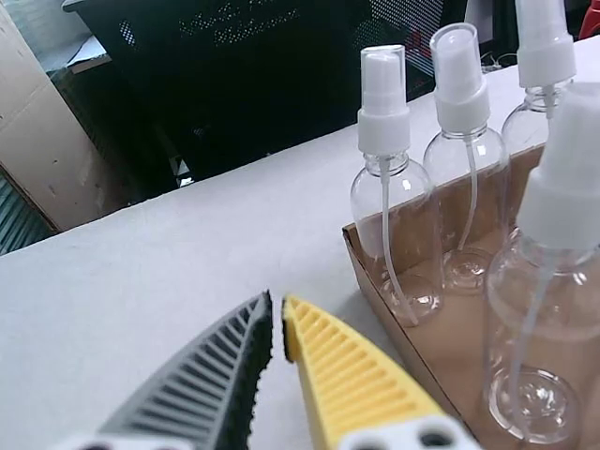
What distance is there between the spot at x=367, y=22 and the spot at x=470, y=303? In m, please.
0.429
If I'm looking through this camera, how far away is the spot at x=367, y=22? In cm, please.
54.6
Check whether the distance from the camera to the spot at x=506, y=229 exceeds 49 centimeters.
No
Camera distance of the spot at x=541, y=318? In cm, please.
14.5
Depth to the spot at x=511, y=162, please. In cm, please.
21.8
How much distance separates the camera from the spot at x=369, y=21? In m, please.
0.545
